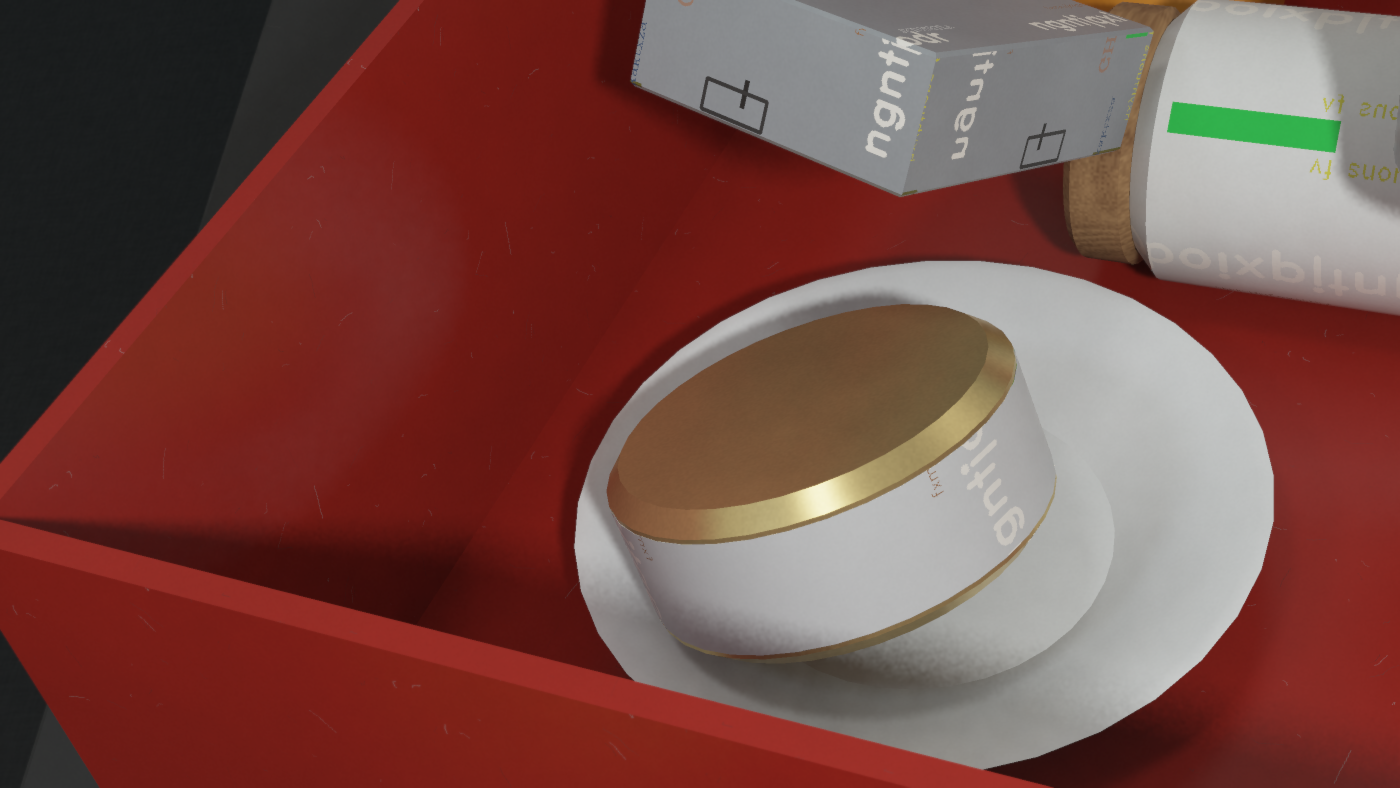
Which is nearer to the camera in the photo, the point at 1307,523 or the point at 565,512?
the point at 1307,523

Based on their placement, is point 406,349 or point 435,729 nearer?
point 435,729

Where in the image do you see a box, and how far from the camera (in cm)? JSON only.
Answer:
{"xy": [902, 81], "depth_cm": 38.5}

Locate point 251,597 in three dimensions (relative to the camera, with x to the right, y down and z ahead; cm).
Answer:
(-6.6, 3.0, 30.9)

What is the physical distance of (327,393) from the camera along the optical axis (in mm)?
412

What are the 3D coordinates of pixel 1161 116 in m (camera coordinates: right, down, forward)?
(0.099, -0.059, 0.451)

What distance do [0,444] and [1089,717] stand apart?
4.608 feet

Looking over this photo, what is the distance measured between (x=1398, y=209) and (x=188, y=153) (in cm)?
159.0

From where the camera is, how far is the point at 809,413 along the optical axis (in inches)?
15.98

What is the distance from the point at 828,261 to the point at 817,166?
3.9 centimetres

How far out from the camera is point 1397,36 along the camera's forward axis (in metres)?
0.443

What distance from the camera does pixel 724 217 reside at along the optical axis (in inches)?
21.30

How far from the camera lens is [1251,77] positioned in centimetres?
44.6

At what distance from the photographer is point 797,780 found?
0.905 feet

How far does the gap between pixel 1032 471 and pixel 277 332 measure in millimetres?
144

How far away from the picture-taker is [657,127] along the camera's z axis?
0.523 m

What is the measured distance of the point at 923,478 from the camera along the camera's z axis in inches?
14.87

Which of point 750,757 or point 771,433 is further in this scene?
point 771,433
